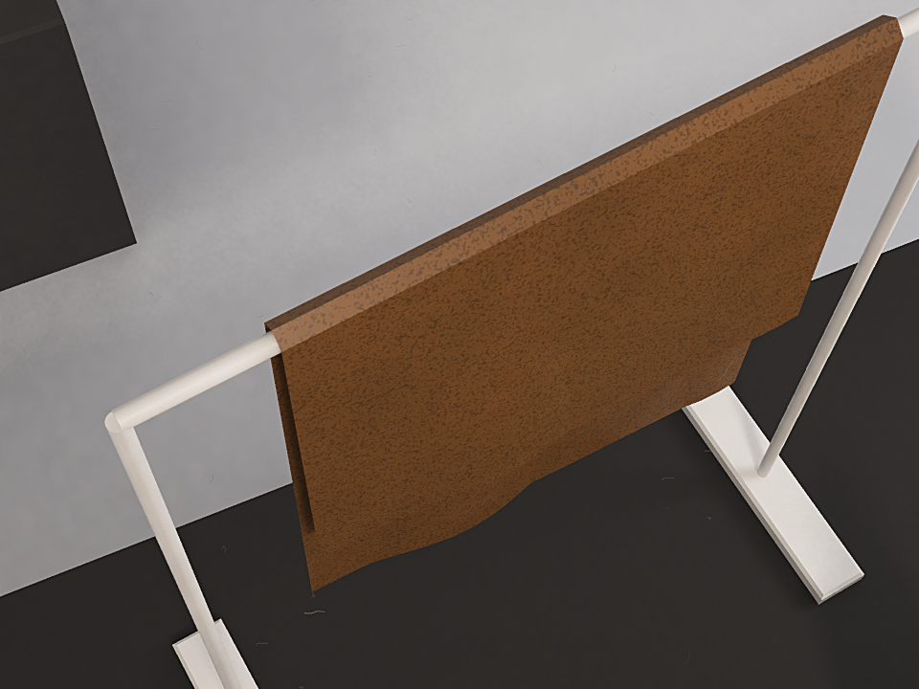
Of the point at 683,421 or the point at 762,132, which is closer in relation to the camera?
the point at 762,132

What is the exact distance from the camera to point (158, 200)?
1744mm

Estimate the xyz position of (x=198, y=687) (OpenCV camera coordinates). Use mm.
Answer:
(-143, 188, 890)

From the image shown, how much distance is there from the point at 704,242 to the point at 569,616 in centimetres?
39.7

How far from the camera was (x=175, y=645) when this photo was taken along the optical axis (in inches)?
35.46

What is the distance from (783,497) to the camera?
0.945m

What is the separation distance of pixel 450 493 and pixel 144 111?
1.239 metres

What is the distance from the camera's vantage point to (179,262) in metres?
1.711

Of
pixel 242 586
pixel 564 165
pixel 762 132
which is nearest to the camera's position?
pixel 762 132

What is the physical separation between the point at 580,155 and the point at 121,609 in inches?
38.70

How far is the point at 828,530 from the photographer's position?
36.86 inches

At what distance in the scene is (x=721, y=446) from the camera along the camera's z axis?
958mm

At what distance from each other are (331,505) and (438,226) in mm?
1152

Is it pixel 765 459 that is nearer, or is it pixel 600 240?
pixel 600 240

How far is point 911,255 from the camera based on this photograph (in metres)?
1.031

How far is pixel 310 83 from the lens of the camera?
181.4 centimetres

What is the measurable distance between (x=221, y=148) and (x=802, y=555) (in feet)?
3.334

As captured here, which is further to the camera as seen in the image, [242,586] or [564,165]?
[564,165]

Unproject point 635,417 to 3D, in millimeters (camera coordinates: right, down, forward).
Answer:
(82, 34, 760)

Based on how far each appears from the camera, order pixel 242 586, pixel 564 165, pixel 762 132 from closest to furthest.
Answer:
pixel 762 132, pixel 242 586, pixel 564 165

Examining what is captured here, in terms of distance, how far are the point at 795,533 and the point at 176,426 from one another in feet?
2.763

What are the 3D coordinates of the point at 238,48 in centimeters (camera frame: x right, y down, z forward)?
(-24.9, -33.4, 183.3)

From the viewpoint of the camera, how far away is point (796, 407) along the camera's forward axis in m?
0.859
